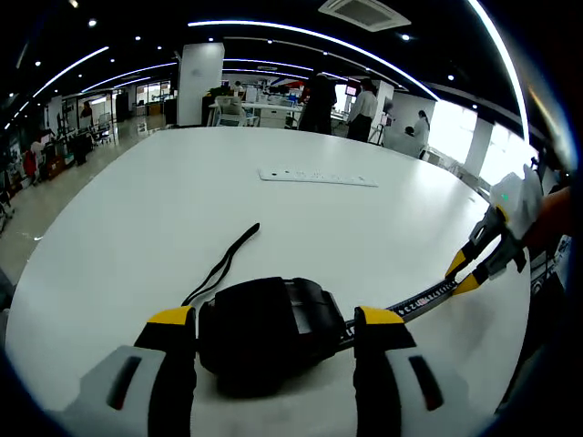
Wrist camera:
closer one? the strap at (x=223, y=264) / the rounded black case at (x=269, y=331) rounded black case
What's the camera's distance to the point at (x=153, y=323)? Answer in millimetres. 69
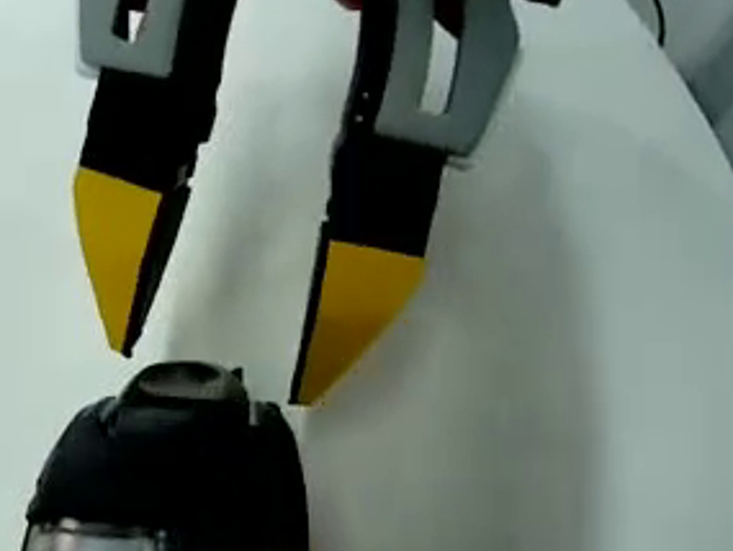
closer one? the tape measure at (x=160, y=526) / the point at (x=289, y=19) tape measure at (x=160, y=526)
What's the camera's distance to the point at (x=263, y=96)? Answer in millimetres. 224
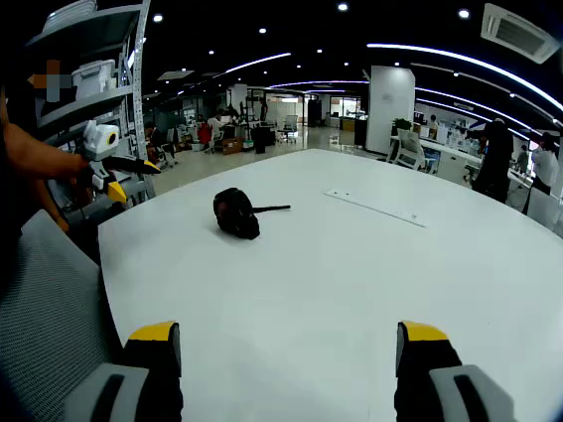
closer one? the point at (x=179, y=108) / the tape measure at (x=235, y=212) tape measure at (x=235, y=212)
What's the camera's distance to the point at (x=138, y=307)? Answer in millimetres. 238
